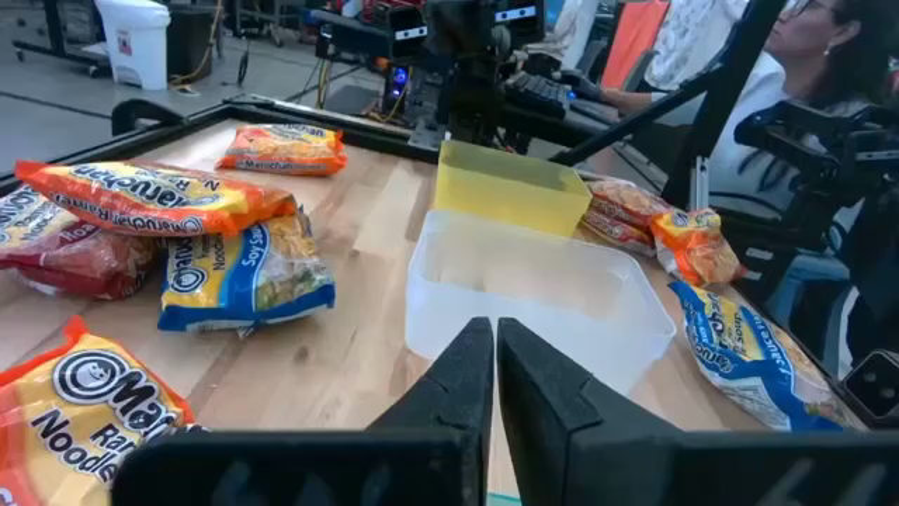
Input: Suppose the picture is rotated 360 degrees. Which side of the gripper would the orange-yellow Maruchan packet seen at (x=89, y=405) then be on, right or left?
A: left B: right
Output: A: left
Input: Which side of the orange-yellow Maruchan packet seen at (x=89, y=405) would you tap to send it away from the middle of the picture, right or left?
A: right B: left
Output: A: right
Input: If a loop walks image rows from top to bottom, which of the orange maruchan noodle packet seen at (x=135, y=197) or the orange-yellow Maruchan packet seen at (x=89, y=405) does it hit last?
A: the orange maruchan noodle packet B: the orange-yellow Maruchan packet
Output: B: the orange-yellow Maruchan packet
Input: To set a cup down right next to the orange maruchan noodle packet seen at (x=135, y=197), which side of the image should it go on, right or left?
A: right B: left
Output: B: left
